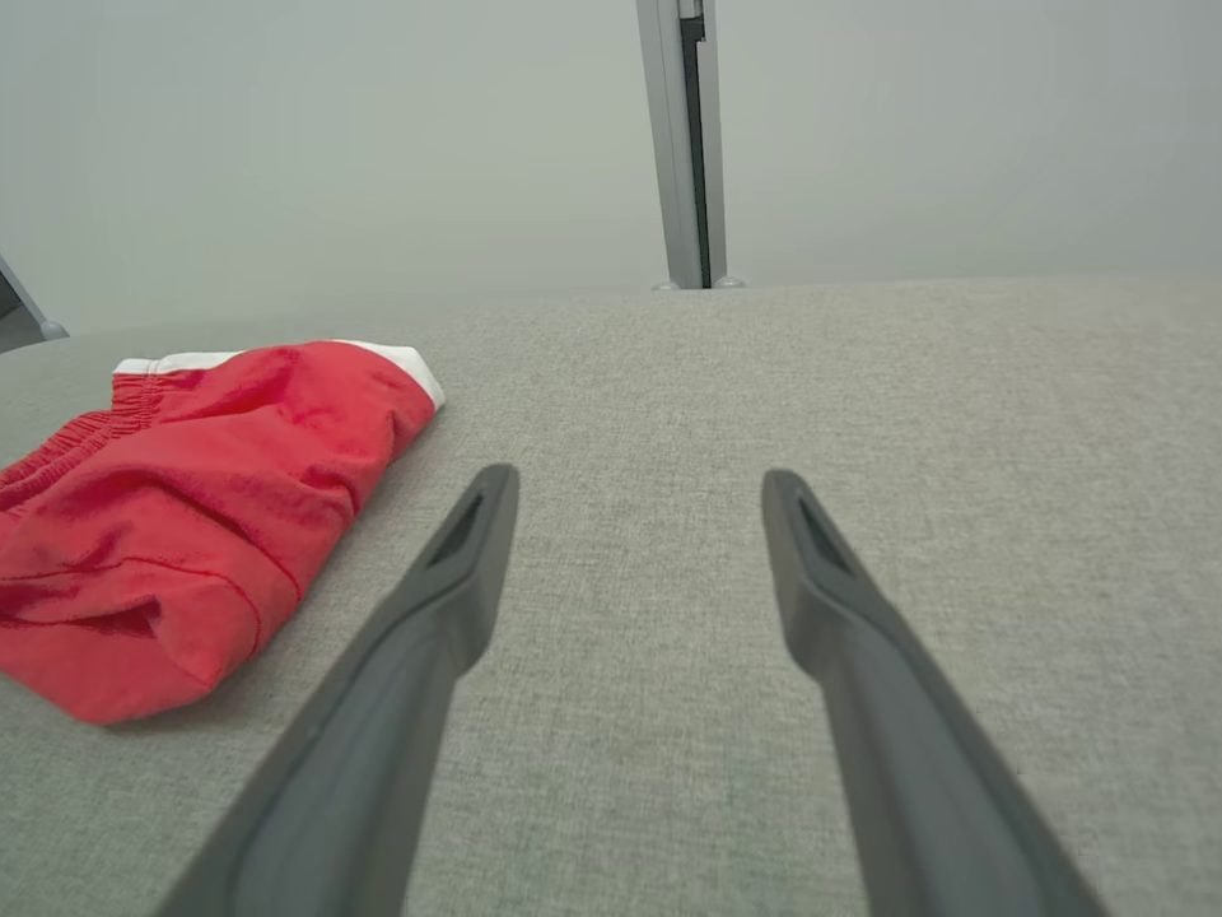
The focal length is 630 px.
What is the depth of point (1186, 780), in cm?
13.7
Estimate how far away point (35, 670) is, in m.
0.175
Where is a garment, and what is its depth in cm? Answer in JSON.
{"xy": [180, 508], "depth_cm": 18.8}
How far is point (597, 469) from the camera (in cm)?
24.4
